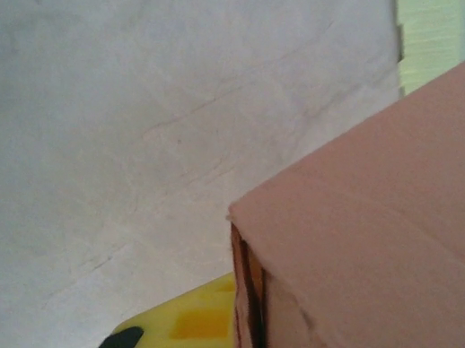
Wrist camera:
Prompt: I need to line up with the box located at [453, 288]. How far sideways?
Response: 20 mm right

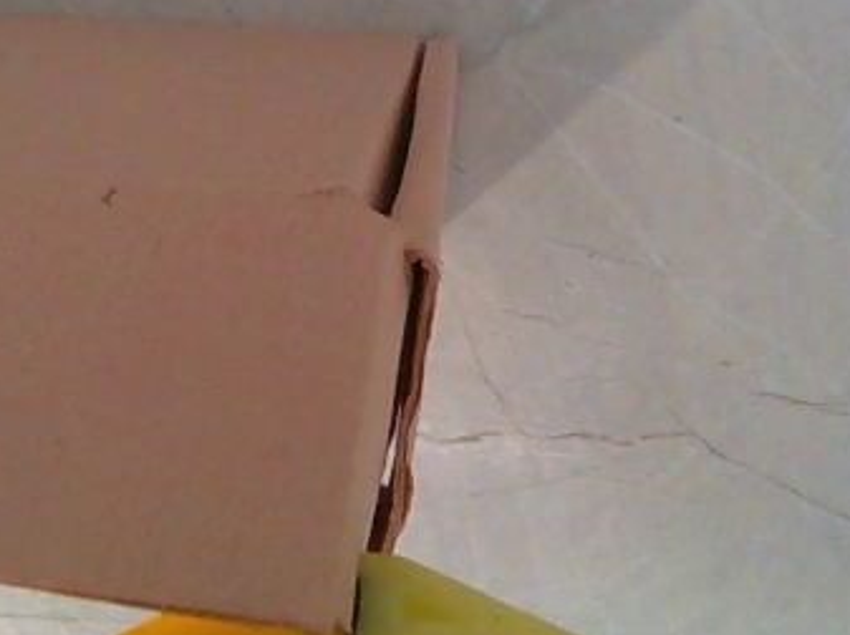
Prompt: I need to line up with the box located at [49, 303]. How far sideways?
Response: 28 mm left

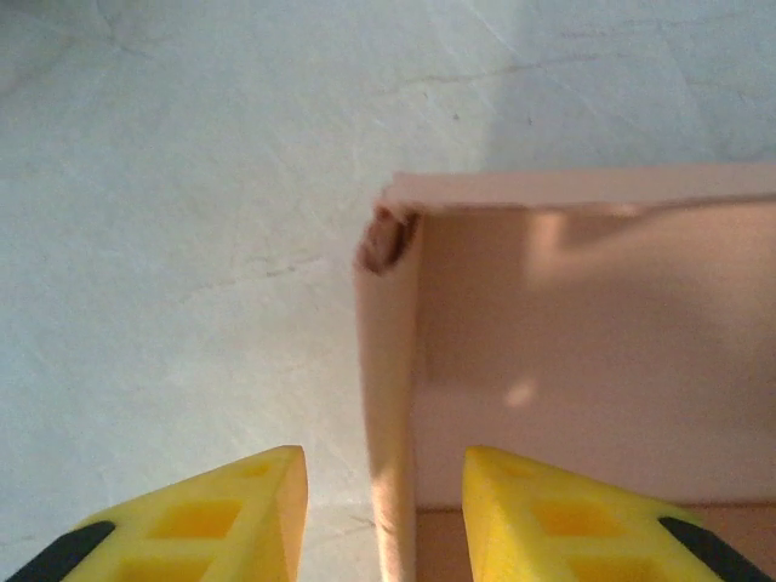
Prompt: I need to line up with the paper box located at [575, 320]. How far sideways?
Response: 55 mm right

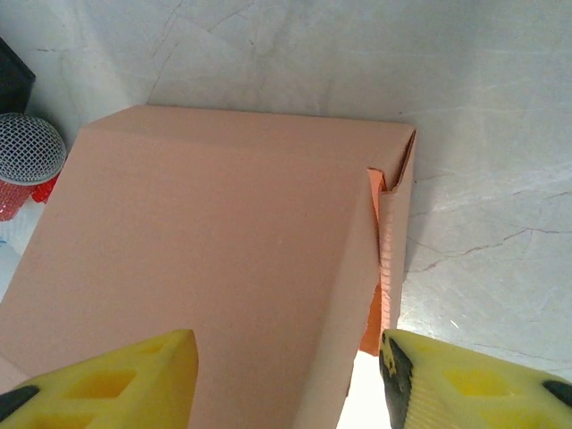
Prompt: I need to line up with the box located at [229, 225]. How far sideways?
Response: 19 mm left

